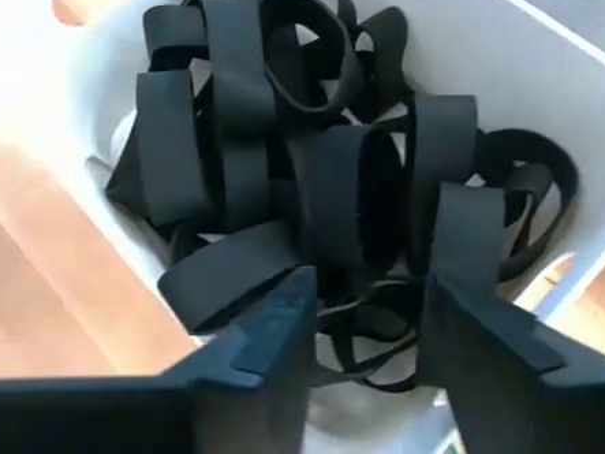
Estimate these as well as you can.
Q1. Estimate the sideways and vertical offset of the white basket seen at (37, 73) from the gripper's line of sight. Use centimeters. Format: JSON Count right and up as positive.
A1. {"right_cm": -12.4, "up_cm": 4.5}

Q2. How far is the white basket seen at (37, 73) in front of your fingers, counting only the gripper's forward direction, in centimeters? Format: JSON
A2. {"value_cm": 7.9}

